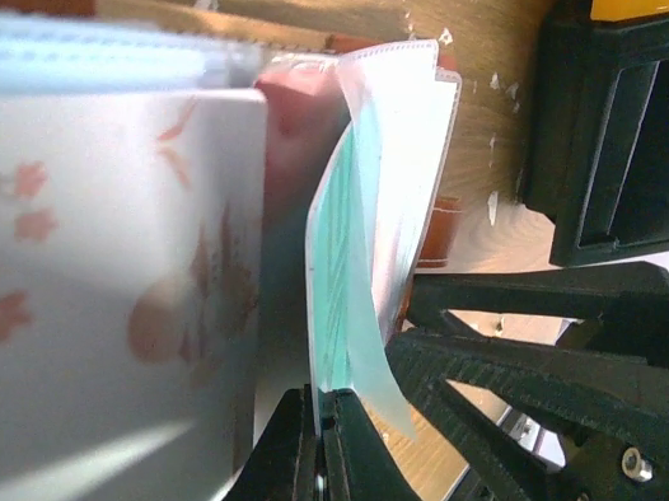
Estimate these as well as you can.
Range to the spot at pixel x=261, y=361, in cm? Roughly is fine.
11 centimetres

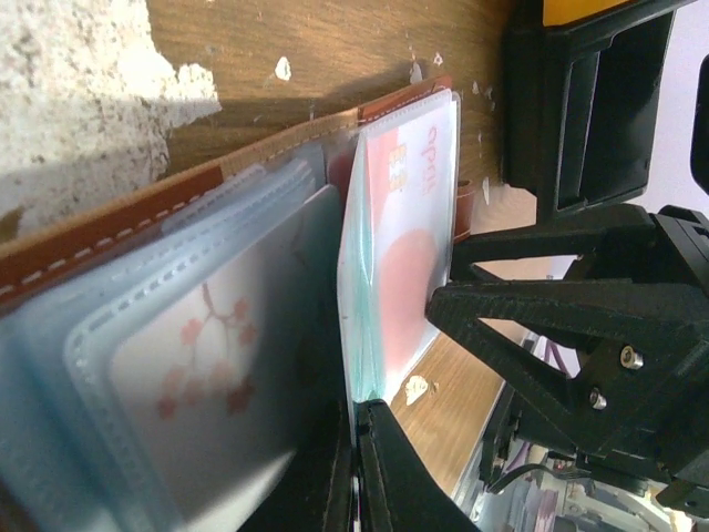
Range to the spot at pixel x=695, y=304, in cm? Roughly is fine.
12 centimetres

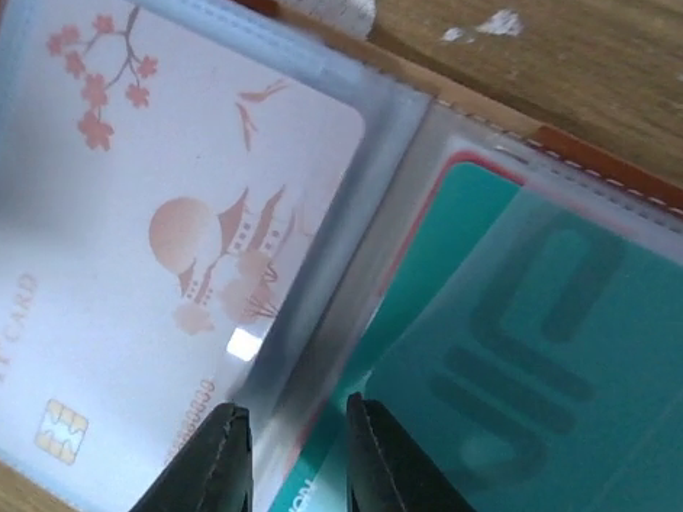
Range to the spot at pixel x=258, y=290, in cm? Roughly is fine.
9 centimetres

